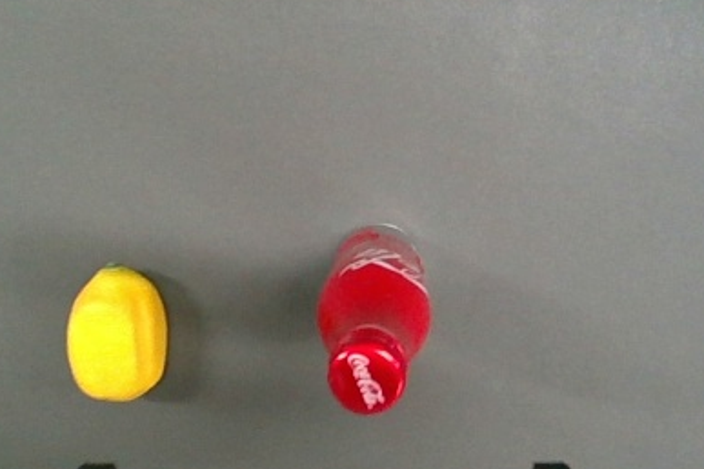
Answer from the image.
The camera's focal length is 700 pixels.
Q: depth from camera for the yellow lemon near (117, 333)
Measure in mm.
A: 384
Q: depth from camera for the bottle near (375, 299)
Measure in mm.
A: 271
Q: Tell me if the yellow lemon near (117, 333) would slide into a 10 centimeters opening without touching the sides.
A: yes
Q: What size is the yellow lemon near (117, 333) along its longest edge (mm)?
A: 76
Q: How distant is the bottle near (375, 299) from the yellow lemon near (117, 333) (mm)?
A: 182
